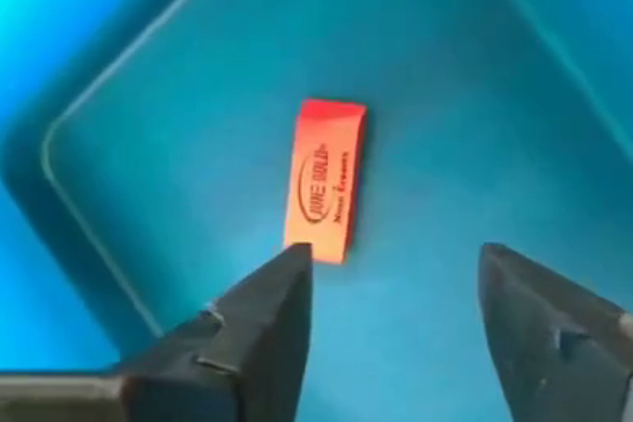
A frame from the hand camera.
1. Can you estimate how wide the red eraser near column 327, row 180 actually is?
Approx. 2.1 centimetres
2. Give me the longest visible dimension of the red eraser near column 327, row 180.
Approx. 5.0 centimetres
3. Can you tell how far the red eraser near column 327, row 180 is from the camera?
Approx. 16.4 centimetres
